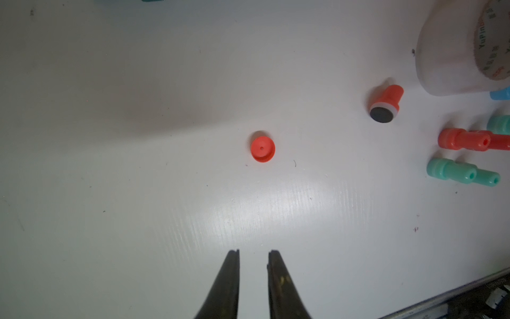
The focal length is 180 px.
- How close are the fingertips to the red cap at (x=263, y=145), distance-wise?
- around 11.6 centimeters
